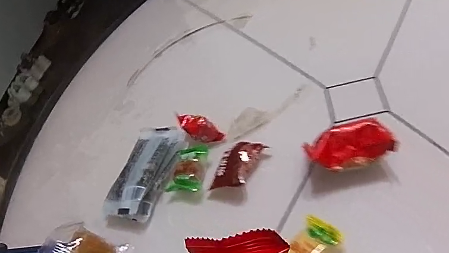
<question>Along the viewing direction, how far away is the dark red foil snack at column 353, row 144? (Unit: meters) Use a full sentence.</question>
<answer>The depth of the dark red foil snack at column 353, row 144 is 0.292 m.</answer>
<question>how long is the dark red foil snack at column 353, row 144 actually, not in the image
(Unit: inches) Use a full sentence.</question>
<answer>In the real world, the longest dimension of the dark red foil snack at column 353, row 144 is about 2.1 in.</answer>
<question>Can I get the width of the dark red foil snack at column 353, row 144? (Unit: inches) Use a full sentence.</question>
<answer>From the image, the width of the dark red foil snack at column 353, row 144 is estimated at 1.2 in.</answer>
